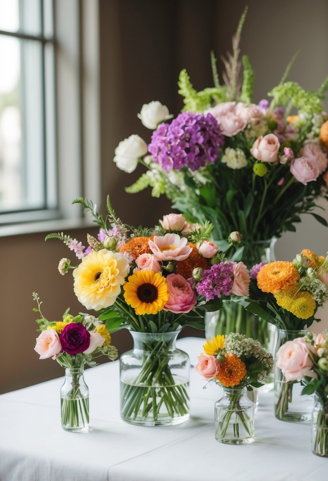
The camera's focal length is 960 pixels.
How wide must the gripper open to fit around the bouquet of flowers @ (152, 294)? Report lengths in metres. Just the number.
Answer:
0.284
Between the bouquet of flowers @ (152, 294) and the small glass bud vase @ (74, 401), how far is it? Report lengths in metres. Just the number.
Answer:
0.235
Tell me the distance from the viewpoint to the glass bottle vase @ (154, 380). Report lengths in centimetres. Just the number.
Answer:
164.0
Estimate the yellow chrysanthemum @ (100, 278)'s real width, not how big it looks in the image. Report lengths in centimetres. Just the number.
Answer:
10.1
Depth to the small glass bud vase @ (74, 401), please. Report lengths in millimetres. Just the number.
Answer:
1623
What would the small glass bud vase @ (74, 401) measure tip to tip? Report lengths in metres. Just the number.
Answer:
0.107
